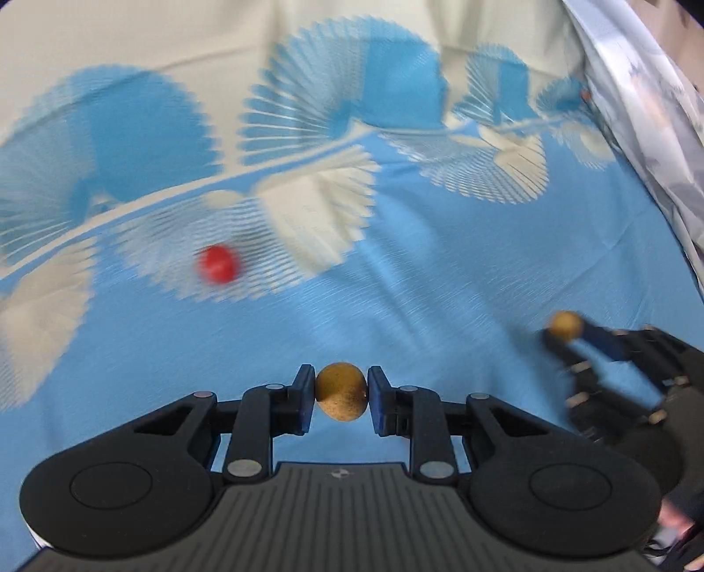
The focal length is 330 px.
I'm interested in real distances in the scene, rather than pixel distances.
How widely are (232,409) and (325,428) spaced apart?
0.116 metres

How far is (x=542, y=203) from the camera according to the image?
32.8cm

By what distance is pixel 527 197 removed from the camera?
329 millimetres

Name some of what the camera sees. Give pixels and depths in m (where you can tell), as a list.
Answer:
- red fruit (219,264): 0.234 m
- small brown round fruit (341,398): 0.130 m
- pale printed fabric (651,110)

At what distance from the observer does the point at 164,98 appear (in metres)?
0.227

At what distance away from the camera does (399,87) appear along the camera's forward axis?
0.319 metres

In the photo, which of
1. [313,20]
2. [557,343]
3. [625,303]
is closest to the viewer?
[557,343]

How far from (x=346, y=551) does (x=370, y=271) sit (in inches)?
8.92

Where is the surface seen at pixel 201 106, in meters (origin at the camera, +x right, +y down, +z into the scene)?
(-0.134, -0.178, 0.252)

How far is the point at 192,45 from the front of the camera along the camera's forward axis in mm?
207

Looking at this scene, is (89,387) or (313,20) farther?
(313,20)

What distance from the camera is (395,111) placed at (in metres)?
0.341

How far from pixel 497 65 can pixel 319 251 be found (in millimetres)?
435

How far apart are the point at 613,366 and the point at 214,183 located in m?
0.429

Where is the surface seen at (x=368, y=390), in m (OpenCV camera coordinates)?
(0.011, 0.040, 0.133)

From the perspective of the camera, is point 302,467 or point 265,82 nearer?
point 302,467

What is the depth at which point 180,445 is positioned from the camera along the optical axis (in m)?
0.064

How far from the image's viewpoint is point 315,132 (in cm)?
32.1
